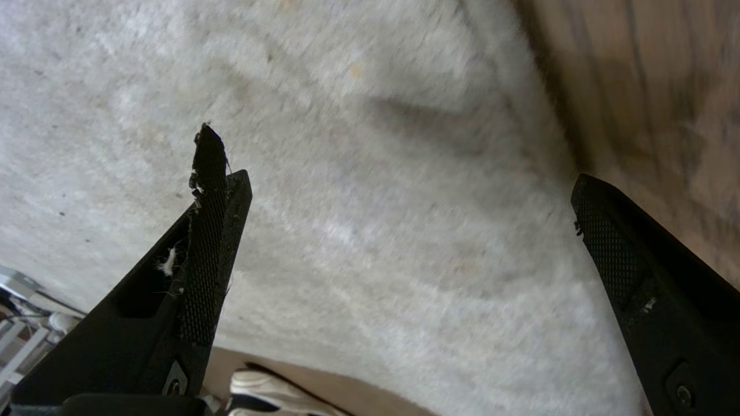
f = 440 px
Is the surface at (540, 2) set back farther from the camera than the surface at (388, 84)? Return JSON.

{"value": false}

Say how far the surface at (43, 76) is from the surface at (540, 2). Answer in inches. Return JSON.

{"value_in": 9.5}

Say which is nearer to the lens: the surface at (718, 240) or the surface at (43, 76). Return JSON.

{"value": "surface at (718, 240)"}

